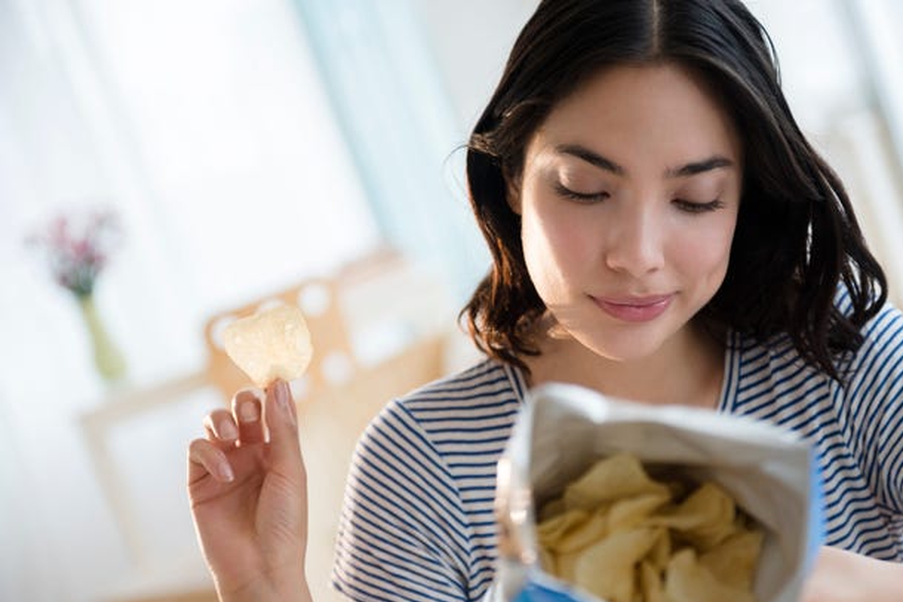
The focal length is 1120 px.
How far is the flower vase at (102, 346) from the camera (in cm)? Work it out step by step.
Edge pixels: (78, 299), (120, 382)
Real size ~ 33.2 cm
Size in pixels = sqrt((120 - 78)**2 + (382 - 299)**2) = 93 px
Depth = focal length * real size / size in pixels = 1120 * 33.2 / 93 = 399.8 cm
